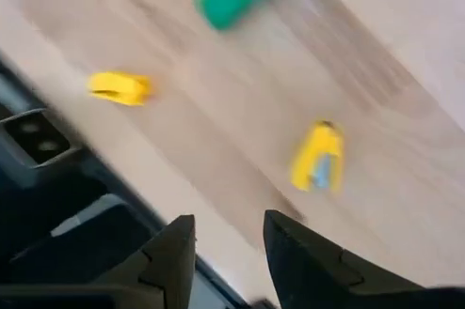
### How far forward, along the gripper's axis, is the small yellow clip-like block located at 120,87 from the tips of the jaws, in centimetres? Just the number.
10.3

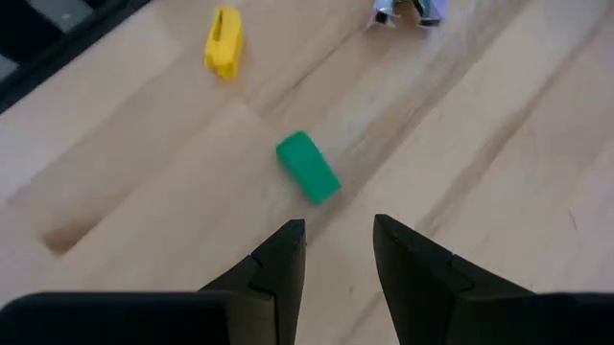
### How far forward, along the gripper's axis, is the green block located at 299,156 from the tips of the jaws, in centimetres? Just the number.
5.9

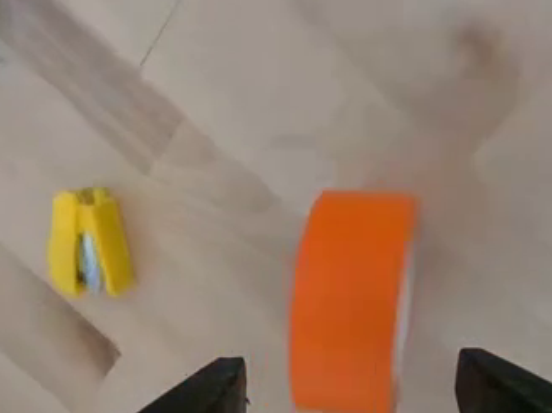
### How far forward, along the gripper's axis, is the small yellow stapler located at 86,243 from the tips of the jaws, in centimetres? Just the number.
8.8

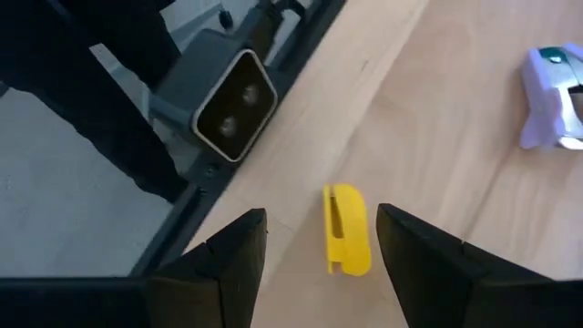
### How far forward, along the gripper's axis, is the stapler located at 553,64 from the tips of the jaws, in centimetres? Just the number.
4.2

